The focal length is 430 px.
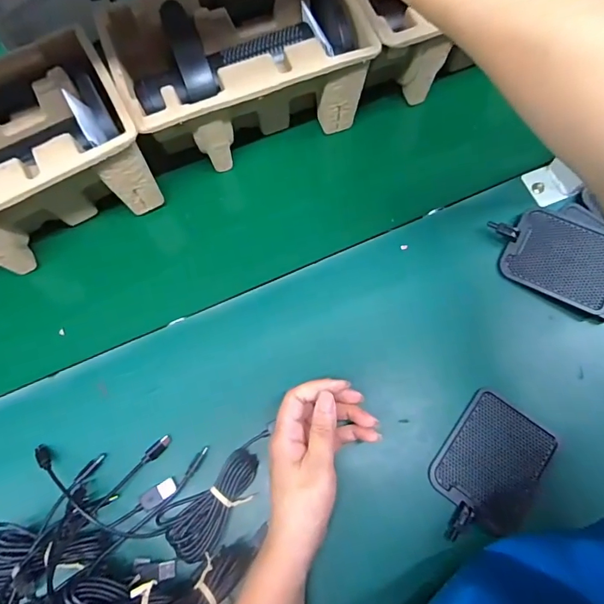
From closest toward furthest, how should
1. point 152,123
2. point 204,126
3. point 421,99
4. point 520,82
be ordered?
point 520,82, point 152,123, point 204,126, point 421,99

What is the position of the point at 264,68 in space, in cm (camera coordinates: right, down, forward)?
(-3.2, -19.8, 36.6)

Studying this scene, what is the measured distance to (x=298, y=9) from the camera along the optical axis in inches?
16.09

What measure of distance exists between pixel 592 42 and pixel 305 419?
296mm

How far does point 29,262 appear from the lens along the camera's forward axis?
417 millimetres

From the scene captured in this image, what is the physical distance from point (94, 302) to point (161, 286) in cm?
7.6

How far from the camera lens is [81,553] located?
33.7cm

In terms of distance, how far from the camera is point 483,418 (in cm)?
37.5

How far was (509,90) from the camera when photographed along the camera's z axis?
0.260 m

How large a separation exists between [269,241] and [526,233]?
0.885 feet

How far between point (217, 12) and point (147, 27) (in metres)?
0.067

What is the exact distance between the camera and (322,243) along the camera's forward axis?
1.694ft

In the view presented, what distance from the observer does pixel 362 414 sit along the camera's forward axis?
1.153 ft

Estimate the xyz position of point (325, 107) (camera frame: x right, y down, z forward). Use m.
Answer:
(0.024, -0.196, 0.438)

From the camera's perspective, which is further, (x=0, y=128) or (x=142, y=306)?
(x=142, y=306)

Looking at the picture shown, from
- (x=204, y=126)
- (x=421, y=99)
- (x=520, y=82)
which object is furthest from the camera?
(x=421, y=99)

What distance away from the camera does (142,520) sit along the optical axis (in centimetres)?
34.1

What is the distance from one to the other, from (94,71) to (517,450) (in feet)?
1.574

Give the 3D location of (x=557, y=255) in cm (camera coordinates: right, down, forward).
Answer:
(23.8, -4.3, 40.3)

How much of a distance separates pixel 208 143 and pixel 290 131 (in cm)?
11.2

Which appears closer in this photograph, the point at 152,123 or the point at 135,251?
the point at 152,123

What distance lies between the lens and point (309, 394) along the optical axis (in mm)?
345
